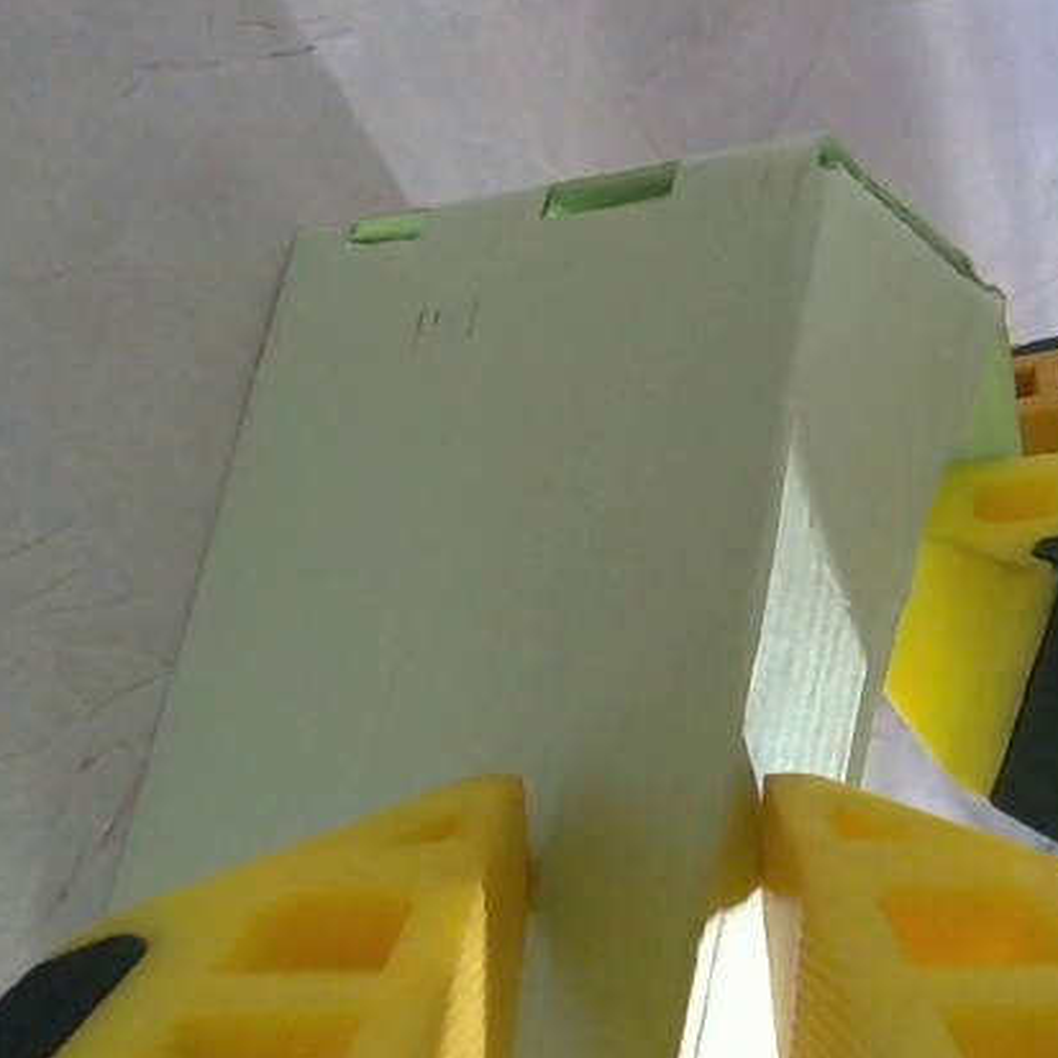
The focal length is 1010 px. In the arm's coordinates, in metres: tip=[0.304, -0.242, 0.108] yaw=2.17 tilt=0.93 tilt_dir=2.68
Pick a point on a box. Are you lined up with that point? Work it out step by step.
Box: at (518, 526)
Going straight down, the gripper lands at: (639, 829)
Error right in the image ~ 0.003 m
Error up in the image ~ 0.026 m
Image right, in the arm's axes = (cos(yaw), sin(yaw)) = (cos(2.17), sin(2.17)) = (-0.564, 0.826)
Image up, in the arm's axes = (-sin(yaw), cos(yaw)) = (-0.826, -0.564)
Move = error right * image right + error up * image up = 0.003 * (-0.564, 0.826) + 0.026 * (-0.826, -0.564) = (-0.023, -0.012) m
Goal = tip + move = (0.304, -0.242) + (-0.023, -0.012) = (0.281, -0.254) m
Distance to move = sqrt((-0.023)**2 + (-0.012)**2) = 0.026 m
Lined up (within 0.02 m)? 0.026 >= 0.02, so no
